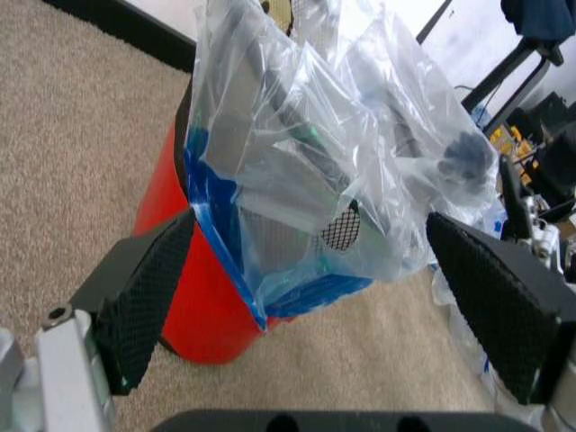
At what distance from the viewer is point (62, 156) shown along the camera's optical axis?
1.091ft

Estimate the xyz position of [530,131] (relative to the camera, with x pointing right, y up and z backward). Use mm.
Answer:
(2957, 795, -3486)

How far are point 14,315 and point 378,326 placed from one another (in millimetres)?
557

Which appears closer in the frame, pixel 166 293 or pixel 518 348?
pixel 518 348

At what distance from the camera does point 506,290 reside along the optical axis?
7.9cm

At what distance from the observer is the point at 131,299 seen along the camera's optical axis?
0.079 m

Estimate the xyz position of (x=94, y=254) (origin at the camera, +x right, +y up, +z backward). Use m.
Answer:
(-0.208, -0.028, -0.313)

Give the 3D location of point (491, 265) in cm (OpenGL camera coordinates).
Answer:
(6.0, -1.0, -8.4)

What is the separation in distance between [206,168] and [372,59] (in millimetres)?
216

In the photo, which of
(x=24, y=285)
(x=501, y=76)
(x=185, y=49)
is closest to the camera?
(x=24, y=285)

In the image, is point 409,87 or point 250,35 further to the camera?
point 409,87

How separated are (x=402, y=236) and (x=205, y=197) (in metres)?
0.119

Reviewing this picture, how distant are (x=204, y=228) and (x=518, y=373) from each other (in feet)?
0.512

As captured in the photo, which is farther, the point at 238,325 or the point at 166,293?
the point at 238,325

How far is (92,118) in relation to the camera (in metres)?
0.377

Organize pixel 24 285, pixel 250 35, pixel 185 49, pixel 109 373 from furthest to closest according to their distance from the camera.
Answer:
pixel 185 49 → pixel 24 285 → pixel 250 35 → pixel 109 373

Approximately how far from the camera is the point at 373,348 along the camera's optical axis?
55.6 cm

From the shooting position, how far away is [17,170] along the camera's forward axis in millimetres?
296

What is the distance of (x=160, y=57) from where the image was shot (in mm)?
503

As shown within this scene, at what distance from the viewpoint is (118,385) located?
2.95 inches

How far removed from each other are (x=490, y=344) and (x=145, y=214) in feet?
0.981

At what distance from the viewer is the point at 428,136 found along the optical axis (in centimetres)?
28.0

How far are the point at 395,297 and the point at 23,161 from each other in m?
0.691
